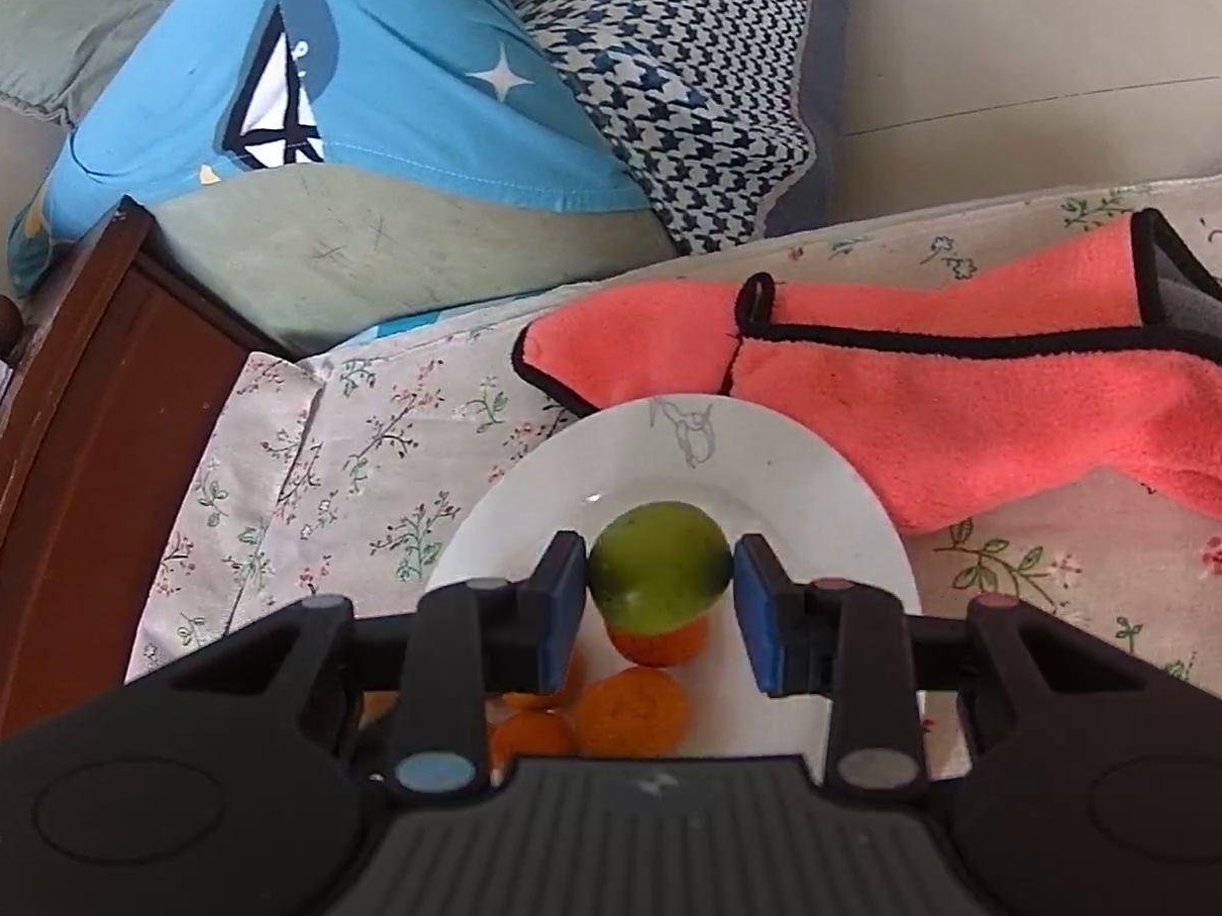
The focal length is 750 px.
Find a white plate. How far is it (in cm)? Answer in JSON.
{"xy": [757, 472], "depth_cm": 23.9}
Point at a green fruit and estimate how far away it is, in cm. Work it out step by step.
Position in the image: (663, 563)
Edge pixels: (628, 512), (688, 622)
Span in pixels = sqrt((688 - 628)^2 + (622 - 512)^2) = 125 px
True span ≈ 2.3 cm
Distance = focal length * true span / span in pixels = 750 * 2.3 / 125 = 13.8 cm
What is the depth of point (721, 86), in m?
0.481
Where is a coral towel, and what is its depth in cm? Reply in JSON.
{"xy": [977, 394], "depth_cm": 18.6}
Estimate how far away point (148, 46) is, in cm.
30.4
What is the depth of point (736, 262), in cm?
31.8
